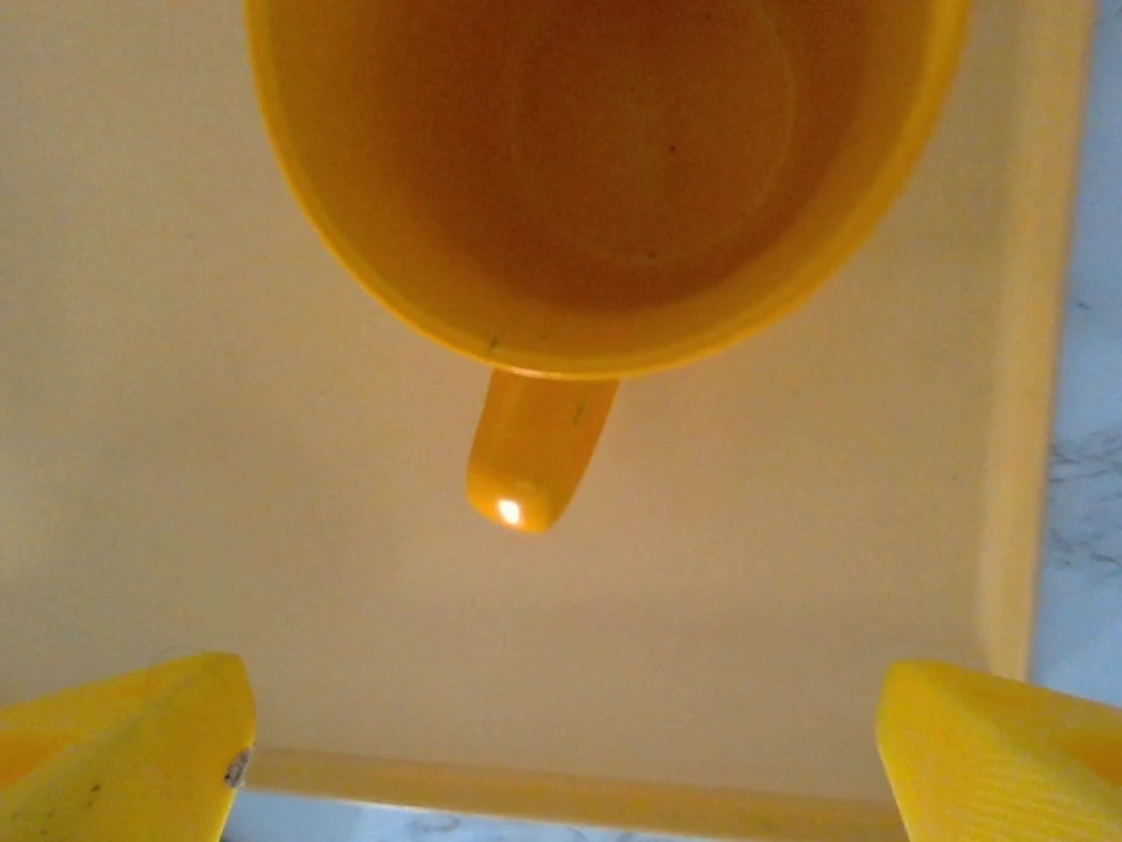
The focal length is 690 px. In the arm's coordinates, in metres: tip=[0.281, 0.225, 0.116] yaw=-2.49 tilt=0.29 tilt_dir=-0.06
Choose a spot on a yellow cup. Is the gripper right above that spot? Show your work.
Yellow cup: pixel (586, 192)
Spot straight below the gripper: (649, 472)
Error right in the image ≈ -0.016 m
Error up in the image ≈ 0.073 m
Image right, in the arm's axes = (cos(yaw), sin(yaw)) = (cos(-2.49), sin(-2.49)) = (-0.795, -0.606)
Image up, in the arm's axes = (-sin(yaw), cos(yaw)) = (0.606, -0.795)
Move = error right × image right + error up × image up = -0.016 × (-0.795, -0.606) + 0.073 × (0.606, -0.795) = (0.057, -0.048) m
New position = tip + move = (0.281, 0.225) + (0.057, -0.048) = (0.338, 0.177) m
Length of the move = √(0.057² + (-0.048)²) = 0.075 m
Lined up (within 0.02 m)? 0.075 ≥ 0.02, so no
